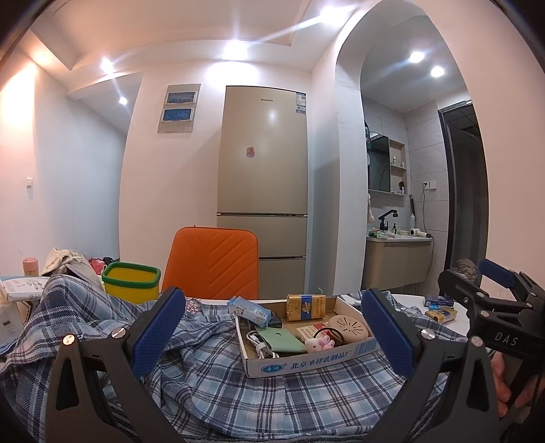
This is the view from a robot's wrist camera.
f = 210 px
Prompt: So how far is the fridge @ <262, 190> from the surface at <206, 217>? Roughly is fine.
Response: ~65 cm

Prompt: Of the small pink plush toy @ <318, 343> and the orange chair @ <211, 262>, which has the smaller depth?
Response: the small pink plush toy

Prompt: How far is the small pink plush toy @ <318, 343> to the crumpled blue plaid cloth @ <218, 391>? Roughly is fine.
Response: ~17 cm

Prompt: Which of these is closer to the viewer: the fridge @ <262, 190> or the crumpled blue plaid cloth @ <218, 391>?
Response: the crumpled blue plaid cloth

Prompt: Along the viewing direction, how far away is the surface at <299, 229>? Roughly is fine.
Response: ~120 cm

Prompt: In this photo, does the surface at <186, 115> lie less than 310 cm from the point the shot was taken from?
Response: yes

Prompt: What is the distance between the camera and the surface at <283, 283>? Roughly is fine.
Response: ~120 cm

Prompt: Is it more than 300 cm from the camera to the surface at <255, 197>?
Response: no

